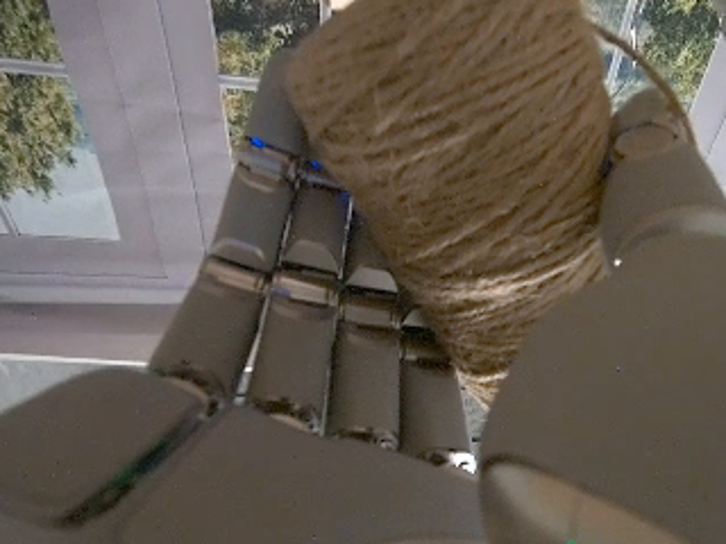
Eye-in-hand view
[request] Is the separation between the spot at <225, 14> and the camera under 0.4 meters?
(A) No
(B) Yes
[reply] (A)
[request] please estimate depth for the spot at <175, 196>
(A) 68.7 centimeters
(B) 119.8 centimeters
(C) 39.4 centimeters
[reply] (A)
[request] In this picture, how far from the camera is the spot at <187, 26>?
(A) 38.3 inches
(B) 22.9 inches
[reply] (B)
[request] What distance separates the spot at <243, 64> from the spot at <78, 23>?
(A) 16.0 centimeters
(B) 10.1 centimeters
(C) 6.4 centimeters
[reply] (A)
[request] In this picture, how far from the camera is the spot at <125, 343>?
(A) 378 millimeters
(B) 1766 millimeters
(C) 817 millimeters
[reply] (C)
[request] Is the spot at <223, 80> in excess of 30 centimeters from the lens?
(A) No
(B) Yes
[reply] (B)
